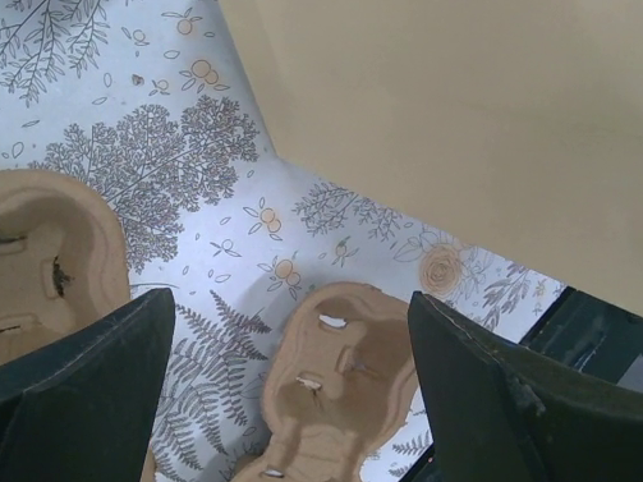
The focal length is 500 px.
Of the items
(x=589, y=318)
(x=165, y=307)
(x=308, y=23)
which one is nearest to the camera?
(x=165, y=307)

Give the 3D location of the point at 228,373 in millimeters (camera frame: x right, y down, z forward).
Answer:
(-60, 85, 317)

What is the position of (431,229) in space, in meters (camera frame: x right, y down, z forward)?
(0.081, -0.008, 0.377)

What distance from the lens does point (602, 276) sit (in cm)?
15.0

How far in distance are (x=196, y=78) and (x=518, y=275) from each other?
29.8 centimetres

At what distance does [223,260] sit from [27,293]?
109 mm

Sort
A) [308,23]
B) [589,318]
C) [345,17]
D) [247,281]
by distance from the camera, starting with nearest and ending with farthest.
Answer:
[345,17], [308,23], [247,281], [589,318]

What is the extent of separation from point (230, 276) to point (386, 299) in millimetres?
98

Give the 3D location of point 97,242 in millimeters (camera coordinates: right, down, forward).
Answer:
(-100, 1, 219)

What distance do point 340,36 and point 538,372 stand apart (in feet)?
0.481

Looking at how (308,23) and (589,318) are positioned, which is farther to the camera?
(589,318)

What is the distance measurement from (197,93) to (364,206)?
0.438 feet

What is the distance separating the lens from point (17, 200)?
0.203m

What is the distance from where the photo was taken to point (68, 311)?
247mm

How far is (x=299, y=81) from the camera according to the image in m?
0.237

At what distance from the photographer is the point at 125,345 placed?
107 mm

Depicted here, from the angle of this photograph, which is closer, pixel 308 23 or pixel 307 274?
pixel 308 23

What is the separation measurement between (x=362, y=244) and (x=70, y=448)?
0.922 ft

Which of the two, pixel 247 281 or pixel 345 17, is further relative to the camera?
pixel 247 281

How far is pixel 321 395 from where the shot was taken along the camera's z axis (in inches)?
13.48

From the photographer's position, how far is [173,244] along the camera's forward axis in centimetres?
29.3

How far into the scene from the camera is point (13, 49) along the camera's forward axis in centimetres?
24.5

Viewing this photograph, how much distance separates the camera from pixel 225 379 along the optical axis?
0.317 m
